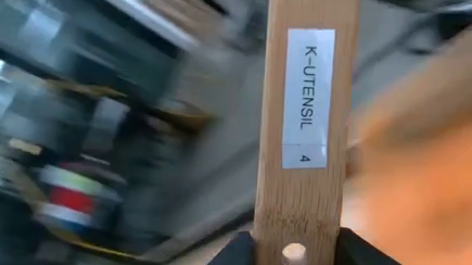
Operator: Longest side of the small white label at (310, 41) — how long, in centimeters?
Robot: Probably 3.5 centimeters.
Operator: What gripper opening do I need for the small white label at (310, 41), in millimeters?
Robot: 12 millimeters or so.
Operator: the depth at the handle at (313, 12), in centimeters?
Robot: Roughly 8.8 centimeters.
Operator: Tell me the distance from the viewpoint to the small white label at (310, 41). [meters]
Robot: Roughly 0.089 meters from the viewpoint.
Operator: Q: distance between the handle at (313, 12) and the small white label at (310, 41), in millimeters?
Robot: Estimated: 7 millimeters.
